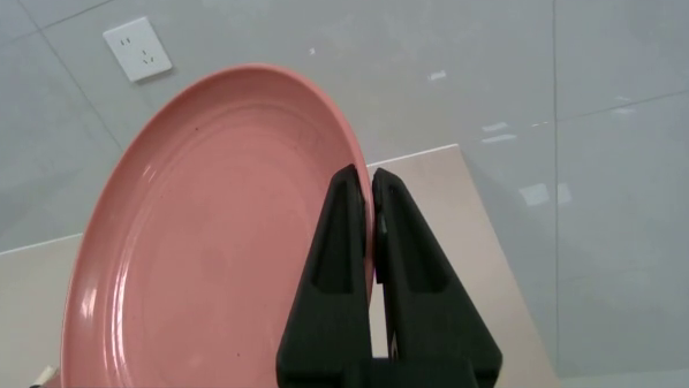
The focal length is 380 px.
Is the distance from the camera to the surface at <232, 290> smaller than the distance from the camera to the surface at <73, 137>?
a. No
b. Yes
b.
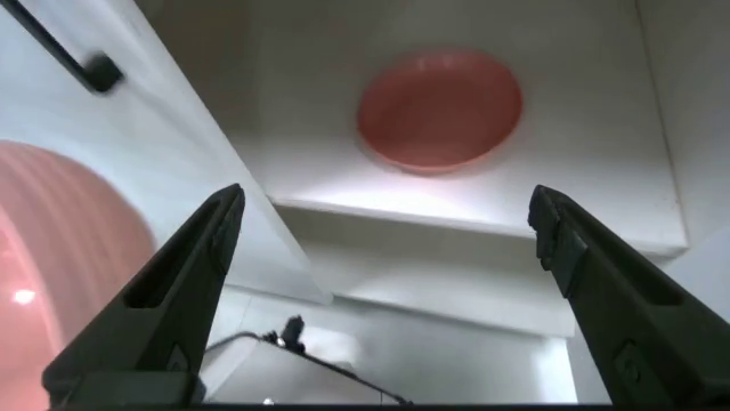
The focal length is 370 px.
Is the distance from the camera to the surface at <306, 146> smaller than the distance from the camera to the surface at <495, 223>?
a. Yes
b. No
b.
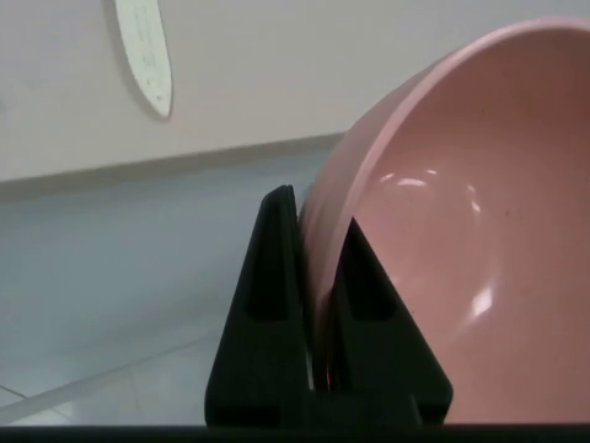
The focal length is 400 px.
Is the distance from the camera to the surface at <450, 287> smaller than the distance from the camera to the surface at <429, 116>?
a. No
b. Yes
a.
